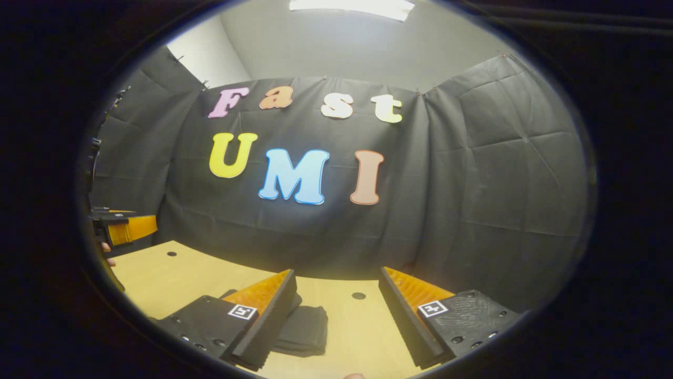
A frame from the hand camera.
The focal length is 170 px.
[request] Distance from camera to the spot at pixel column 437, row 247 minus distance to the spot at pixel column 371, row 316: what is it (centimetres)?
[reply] 33.5 centimetres
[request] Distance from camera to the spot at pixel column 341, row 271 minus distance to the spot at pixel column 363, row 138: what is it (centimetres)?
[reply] -12.2 centimetres
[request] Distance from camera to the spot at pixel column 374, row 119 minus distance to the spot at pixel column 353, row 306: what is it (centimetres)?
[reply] 48.0 centimetres
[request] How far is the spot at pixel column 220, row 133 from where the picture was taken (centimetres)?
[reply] 80.8 centimetres
